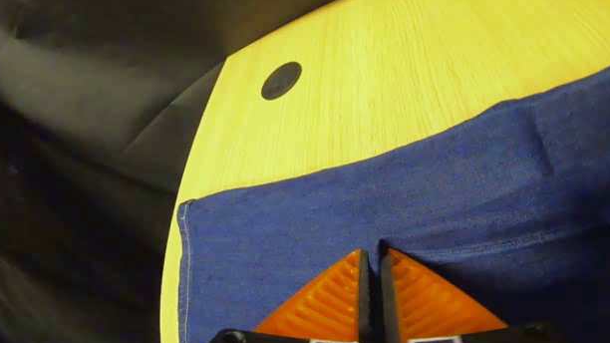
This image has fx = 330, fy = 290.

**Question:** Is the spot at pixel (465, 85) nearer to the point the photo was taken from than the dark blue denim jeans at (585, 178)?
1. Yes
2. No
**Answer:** 2. No

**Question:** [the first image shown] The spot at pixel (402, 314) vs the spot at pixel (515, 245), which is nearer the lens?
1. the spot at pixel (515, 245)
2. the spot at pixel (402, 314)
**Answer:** 2. the spot at pixel (402, 314)

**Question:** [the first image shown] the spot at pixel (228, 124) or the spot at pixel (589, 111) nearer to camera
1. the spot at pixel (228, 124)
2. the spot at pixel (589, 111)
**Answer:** 2. the spot at pixel (589, 111)

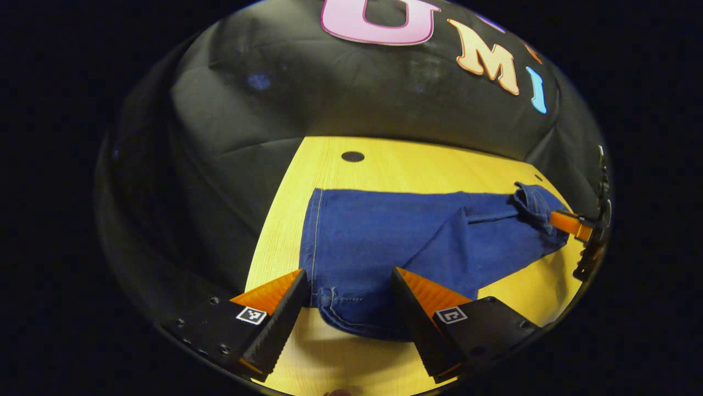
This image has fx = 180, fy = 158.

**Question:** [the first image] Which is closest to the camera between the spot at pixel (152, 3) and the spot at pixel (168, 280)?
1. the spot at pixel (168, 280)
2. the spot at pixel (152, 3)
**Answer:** 1. the spot at pixel (168, 280)

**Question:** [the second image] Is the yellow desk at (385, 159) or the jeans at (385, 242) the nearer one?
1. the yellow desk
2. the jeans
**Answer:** 2. the jeans

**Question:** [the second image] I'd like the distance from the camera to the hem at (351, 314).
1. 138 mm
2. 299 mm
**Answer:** 1. 138 mm

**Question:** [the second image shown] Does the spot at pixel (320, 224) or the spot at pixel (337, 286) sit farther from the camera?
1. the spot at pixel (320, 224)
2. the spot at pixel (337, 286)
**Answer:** 1. the spot at pixel (320, 224)

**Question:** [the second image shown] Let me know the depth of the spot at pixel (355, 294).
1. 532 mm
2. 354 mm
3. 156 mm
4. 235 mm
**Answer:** 3. 156 mm

